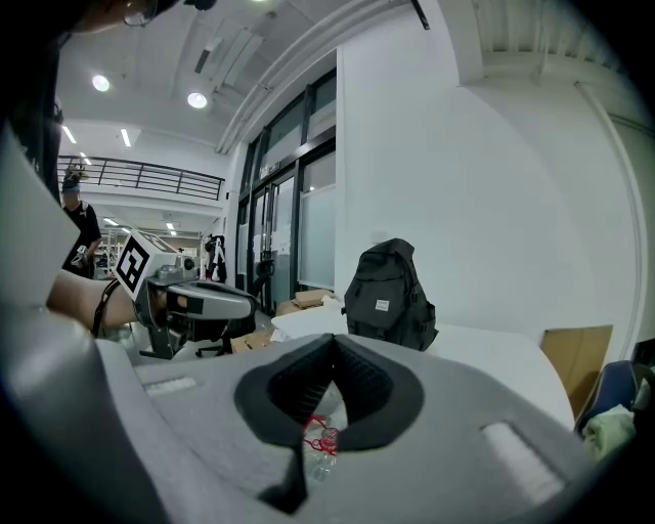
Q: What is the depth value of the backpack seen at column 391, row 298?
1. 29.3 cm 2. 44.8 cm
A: 2
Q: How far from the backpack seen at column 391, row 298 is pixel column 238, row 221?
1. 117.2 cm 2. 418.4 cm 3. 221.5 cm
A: 2
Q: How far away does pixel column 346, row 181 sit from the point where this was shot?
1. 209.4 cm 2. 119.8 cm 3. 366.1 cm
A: 2
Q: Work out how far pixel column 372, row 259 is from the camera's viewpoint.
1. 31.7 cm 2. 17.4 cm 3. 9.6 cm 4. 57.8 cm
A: 4
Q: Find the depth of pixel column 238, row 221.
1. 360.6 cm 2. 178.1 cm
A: 1
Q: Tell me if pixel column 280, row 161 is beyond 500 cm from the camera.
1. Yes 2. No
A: 2
